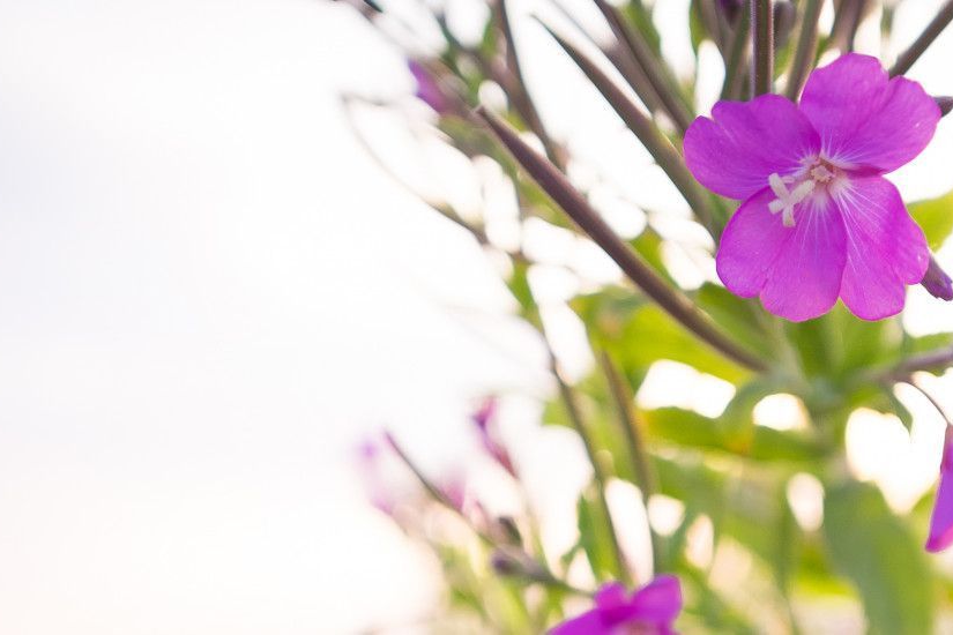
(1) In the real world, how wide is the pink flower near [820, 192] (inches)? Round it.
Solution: The real-world width of the pink flower near [820, 192] is close to 1 inch.
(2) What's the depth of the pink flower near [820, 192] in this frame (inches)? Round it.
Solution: The estimated depth of the pink flower near [820, 192] from the camera is 6 inches.
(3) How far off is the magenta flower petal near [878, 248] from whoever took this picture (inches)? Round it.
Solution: Relative to the camera, the magenta flower petal near [878, 248] sits at a depth of 5 inches.
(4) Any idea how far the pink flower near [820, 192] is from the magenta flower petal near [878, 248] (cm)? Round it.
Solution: The Euclidean distance from the pink flower near [820, 192] to the magenta flower petal near [878, 248] measures 1 centimeter.
